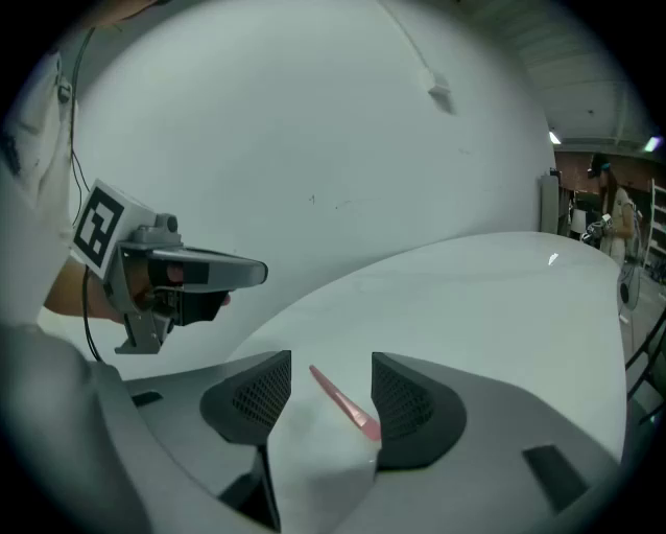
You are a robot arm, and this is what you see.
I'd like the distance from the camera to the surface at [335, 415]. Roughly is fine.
approx. 12 cm

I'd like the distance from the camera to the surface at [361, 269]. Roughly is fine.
approx. 45 cm

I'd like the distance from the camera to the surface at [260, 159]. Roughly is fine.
approx. 34 cm

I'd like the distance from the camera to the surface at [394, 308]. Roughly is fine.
approx. 26 cm

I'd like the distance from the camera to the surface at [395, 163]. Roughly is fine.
approx. 40 cm

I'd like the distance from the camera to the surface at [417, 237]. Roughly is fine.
approx. 48 cm

